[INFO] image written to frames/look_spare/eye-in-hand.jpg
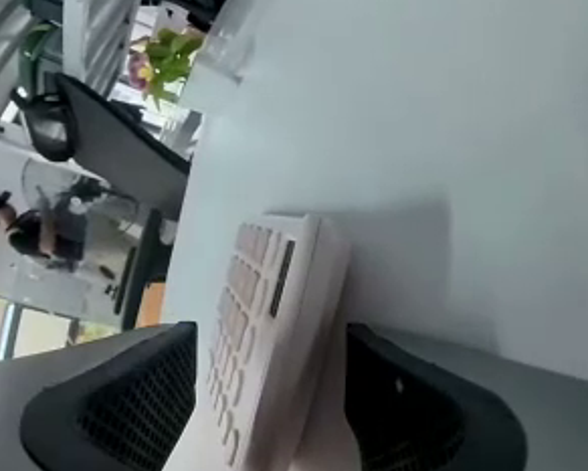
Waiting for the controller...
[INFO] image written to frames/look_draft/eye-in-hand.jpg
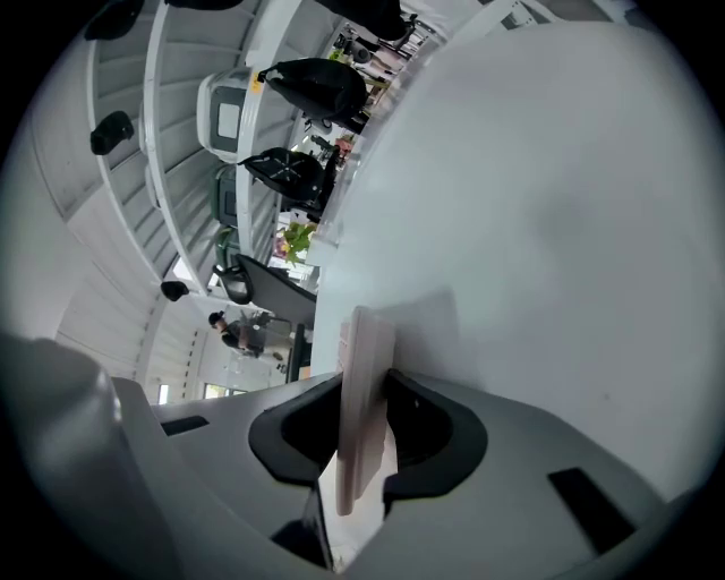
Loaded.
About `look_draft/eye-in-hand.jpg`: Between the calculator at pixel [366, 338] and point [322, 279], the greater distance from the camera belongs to point [322, 279].
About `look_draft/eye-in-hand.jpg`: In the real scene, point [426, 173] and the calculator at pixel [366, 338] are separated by 15.5 cm, point to point.
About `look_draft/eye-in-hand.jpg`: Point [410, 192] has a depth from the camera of 15.7 cm.
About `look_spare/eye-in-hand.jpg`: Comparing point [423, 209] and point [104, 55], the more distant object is point [104, 55].
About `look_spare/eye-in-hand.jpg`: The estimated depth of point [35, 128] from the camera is 68.4 cm.
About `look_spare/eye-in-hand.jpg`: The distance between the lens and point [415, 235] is 10.5 cm.
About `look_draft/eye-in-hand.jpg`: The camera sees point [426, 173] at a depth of 13.8 cm.
